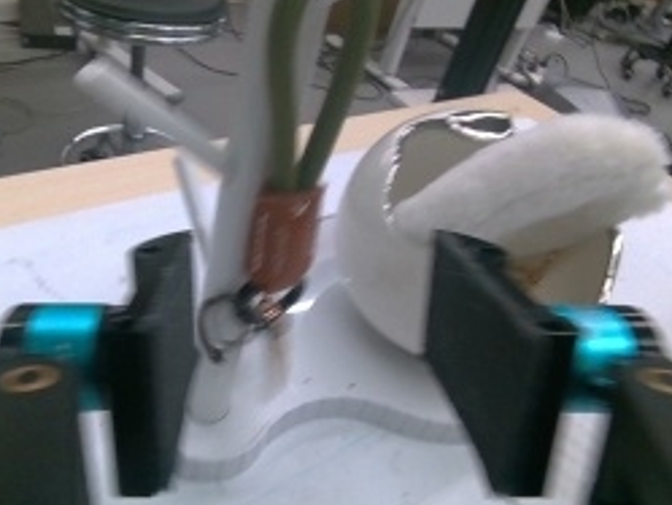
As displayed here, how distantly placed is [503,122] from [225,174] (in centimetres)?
17.8

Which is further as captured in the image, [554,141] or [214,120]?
[214,120]

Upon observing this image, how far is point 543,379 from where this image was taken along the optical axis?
0.265ft

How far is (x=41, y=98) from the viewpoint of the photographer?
160.4 cm

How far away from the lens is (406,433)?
0.283 metres

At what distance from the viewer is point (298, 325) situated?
11.87 inches

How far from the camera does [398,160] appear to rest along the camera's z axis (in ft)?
0.917

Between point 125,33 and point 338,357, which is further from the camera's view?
point 125,33

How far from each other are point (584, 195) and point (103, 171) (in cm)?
30.5

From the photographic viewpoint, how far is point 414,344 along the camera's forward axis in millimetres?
281

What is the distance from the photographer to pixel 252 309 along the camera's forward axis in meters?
0.188

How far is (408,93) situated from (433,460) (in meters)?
2.082

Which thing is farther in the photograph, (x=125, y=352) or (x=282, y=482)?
(x=282, y=482)

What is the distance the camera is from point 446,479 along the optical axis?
0.891ft

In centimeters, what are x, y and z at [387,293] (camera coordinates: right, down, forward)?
(2.2, 1.8, 26.6)

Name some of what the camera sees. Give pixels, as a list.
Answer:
- small metal ring (236, 320)
- brown band (287, 236)

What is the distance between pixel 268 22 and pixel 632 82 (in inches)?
128.57

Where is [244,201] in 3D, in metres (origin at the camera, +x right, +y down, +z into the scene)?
(-0.027, -0.015, 0.171)
